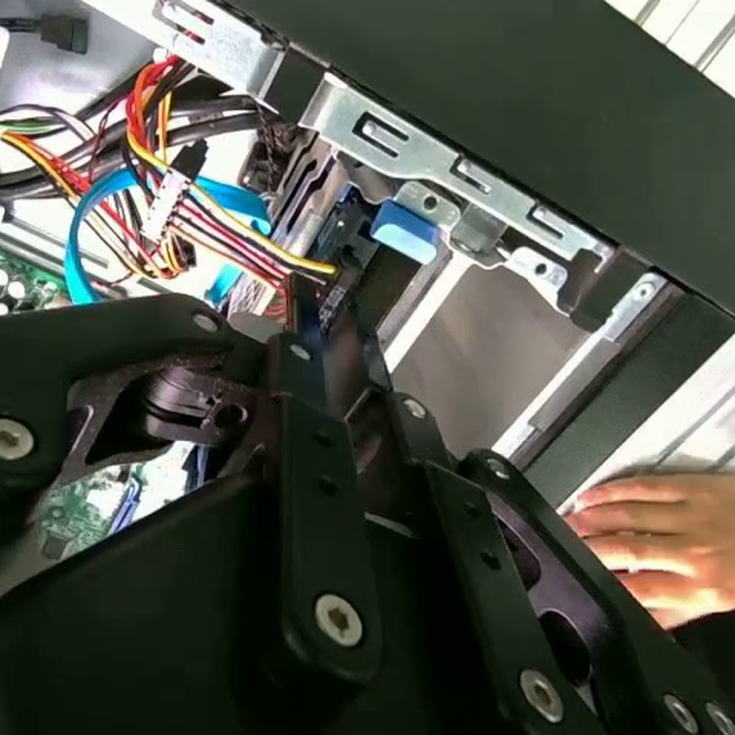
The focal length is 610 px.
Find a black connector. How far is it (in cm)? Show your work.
Position in the image: (63, 31)
Endpoints: (40, 35), (88, 35)
Span in the image = 88 - 40 = 48 px
Physical span: about 2.0 cm
Distance from the camera = focal length * physical span / span in the image = 610 * 2.0 / 48 = 25.4 cm
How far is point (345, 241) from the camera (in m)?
0.163
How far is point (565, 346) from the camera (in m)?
0.193
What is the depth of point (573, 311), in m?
0.156
